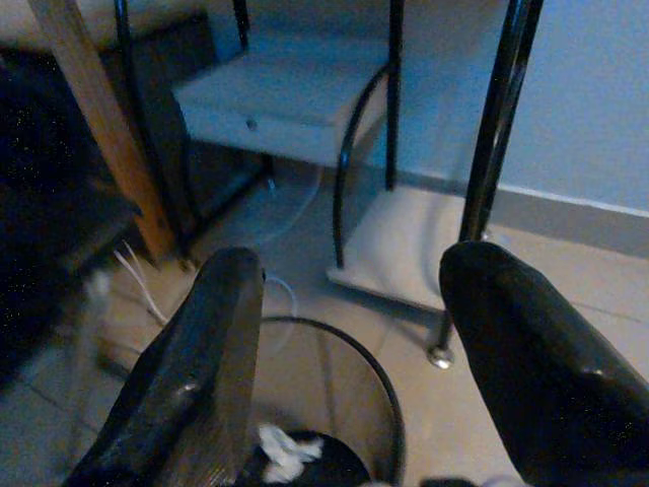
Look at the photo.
Find the distance between the spot at (264, 44) and the camera. (Unit: metres) Answer in JSON. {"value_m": 0.855}
Depth estimate for the spot at (551, 400), please. (Unit: metres) Answer in JSON. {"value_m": 0.061}
Is the spot at (339, 342) further back in the scene than the spot at (315, 138)? Answer in JSON. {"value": false}
i need the depth for the spot at (342, 125)
(Unit: metres) Answer in JSON. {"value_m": 0.644}
What is the depth value of the spot at (126, 47) in metres? Answer in JSON. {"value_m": 0.633}
Need depth of the spot at (297, 469) from the camera. (Unit: metres) Answer in JSON. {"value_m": 0.551}
Could you tell me how far apart the spot at (126, 47) and the spot at (339, 342) really are in metres? Answer in JSON. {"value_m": 0.555}
